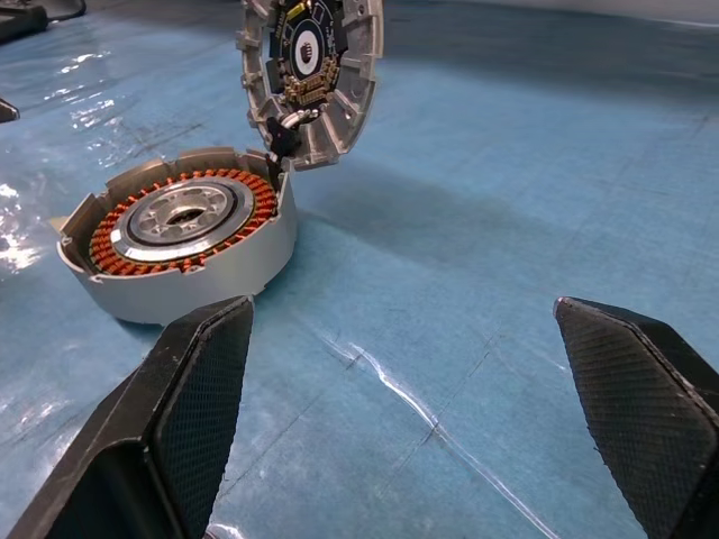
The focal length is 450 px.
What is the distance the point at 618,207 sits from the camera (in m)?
0.20

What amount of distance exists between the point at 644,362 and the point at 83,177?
1.058 feet

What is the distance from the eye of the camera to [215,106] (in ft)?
1.17

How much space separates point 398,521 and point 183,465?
72mm

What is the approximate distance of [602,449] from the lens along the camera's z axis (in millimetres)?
83

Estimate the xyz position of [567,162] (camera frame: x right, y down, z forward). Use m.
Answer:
(0.114, -0.061, 0.236)

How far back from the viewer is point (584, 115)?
27.7 centimetres

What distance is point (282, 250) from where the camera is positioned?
0.583 feet

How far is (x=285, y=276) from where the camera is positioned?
0.626 feet

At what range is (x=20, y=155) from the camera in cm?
32.6

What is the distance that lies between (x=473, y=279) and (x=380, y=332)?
0.04 meters

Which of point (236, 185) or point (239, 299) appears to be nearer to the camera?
point (239, 299)

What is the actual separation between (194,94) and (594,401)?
1.315 feet

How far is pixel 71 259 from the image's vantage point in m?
0.17

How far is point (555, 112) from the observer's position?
28.3 centimetres

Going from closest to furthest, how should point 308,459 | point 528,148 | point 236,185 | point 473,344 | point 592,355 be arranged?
point 592,355, point 308,459, point 473,344, point 236,185, point 528,148

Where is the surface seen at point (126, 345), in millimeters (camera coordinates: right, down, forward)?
(-90, 28, 172)

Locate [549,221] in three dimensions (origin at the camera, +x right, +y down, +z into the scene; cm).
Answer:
(8.8, -2.4, 19.9)

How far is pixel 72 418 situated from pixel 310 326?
3.40 inches

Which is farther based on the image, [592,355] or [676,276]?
[676,276]

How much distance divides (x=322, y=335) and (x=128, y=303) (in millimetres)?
73

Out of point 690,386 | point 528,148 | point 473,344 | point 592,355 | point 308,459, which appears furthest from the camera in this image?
point 528,148
